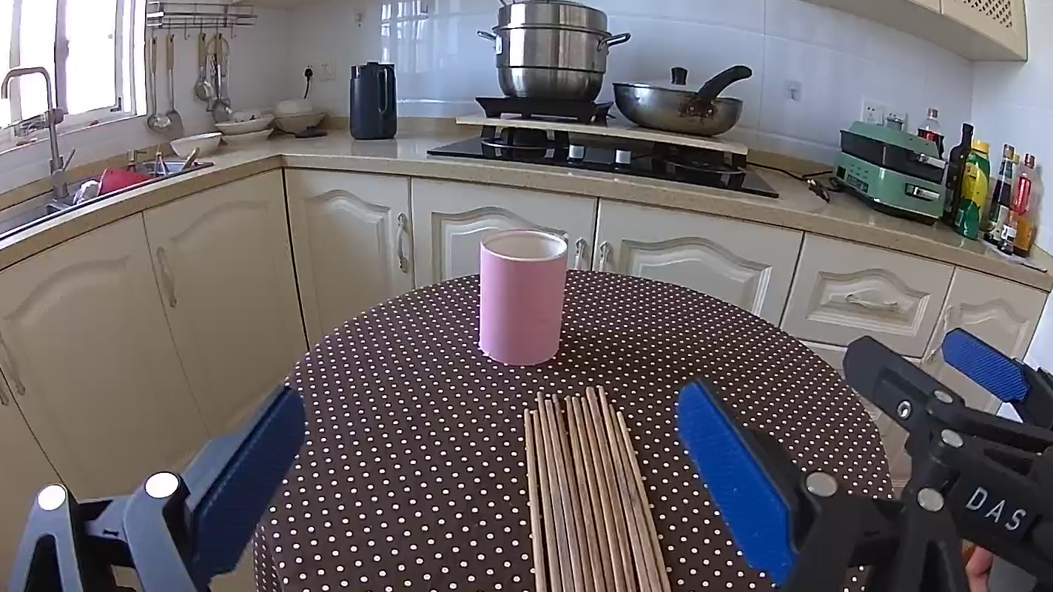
How long is the pink cylindrical holder at (524, 266) physically, in mm? -> 135 mm.
How wide is the pink cylindrical holder at (524, 266) where the fingers would close on it, in mm? -> 77 mm.
Which of the pink cylindrical holder at (524, 266) and the black kettle at (372, 82) is at the greater distance from the camera? -> The black kettle.
